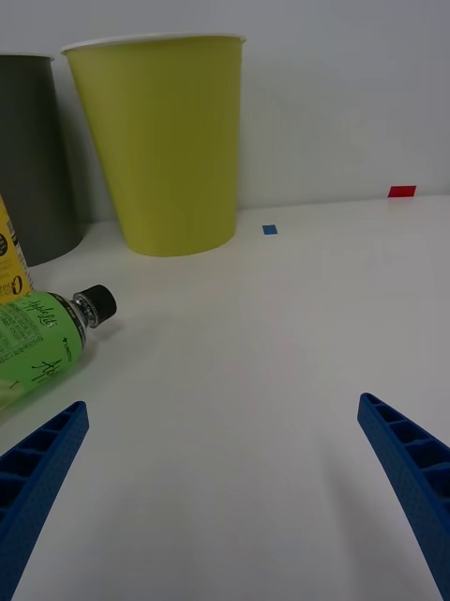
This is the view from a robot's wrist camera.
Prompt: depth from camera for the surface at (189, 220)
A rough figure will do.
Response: I'd estimate 443 mm.

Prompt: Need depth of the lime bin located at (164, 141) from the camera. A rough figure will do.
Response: It's 387 mm away.

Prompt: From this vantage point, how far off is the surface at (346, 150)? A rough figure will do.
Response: Around 576 mm.

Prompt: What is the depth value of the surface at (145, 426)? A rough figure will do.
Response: Approximately 237 mm.

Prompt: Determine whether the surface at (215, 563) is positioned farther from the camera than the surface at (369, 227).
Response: no

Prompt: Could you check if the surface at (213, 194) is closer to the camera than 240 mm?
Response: no

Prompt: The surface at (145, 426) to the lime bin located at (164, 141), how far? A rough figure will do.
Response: Close to 292 mm.

